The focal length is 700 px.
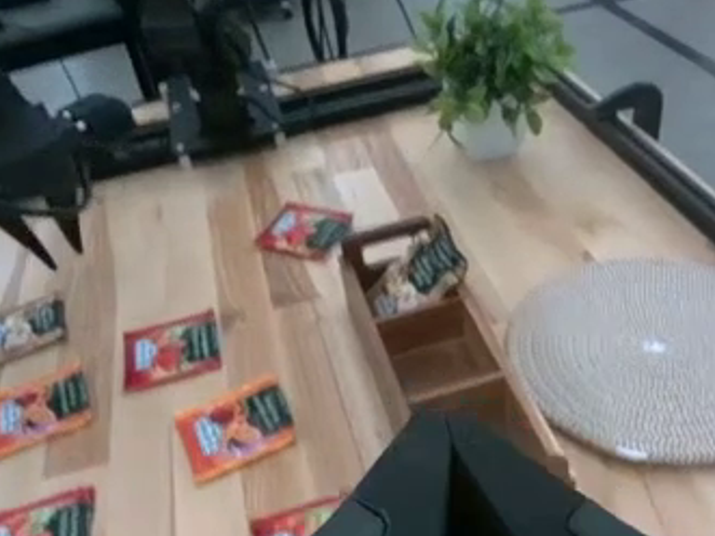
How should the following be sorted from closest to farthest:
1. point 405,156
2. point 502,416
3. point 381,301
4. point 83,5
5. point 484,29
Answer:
1. point 502,416
2. point 381,301
3. point 484,29
4. point 405,156
5. point 83,5

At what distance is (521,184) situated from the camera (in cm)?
66.8

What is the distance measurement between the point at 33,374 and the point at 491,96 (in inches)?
17.83

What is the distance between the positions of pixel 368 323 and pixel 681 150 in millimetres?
2078

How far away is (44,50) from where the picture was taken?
105.2 centimetres

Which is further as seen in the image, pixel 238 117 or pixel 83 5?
pixel 83 5

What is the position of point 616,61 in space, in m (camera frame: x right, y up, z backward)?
(1.025, 0.812, -2.795)

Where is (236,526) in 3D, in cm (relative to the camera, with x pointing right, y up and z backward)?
(-7.3, -15.6, -41.6)

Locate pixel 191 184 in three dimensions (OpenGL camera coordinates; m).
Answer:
(-0.175, 0.087, -0.753)

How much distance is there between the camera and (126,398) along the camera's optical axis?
1.689ft

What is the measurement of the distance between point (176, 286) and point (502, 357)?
31.2 cm

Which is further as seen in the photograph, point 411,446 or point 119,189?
point 119,189

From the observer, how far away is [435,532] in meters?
0.066

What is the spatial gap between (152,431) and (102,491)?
0.053 m

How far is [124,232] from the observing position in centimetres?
69.7

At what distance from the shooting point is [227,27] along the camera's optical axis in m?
0.724

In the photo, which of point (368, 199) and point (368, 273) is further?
point (368, 199)

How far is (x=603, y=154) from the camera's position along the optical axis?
68.8 cm

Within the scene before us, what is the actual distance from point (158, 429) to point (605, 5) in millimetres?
3328

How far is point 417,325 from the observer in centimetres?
48.9

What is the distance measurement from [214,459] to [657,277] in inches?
13.78

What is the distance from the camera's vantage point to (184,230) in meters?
0.683

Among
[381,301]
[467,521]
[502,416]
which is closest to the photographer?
[467,521]
